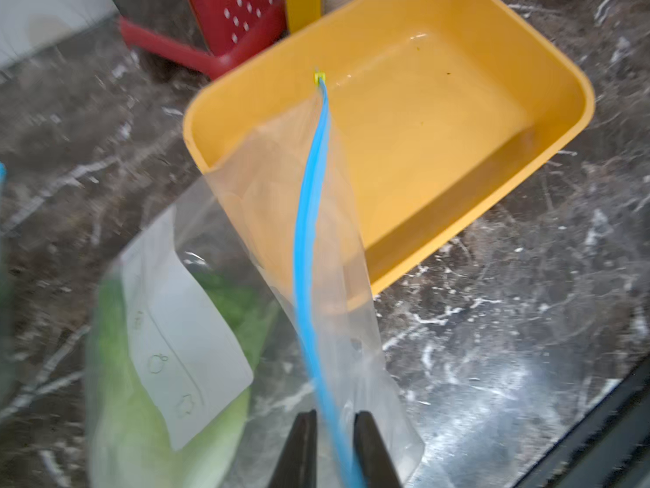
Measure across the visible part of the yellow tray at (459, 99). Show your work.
True size ≈ 25.0 cm
Edge pixels: (314, 23), (470, 222)
Size in the image = √((470 - 314)² + (222 - 23)²) = 253 px
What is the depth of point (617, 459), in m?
0.261
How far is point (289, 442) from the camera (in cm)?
7.9
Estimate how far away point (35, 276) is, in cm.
31.2
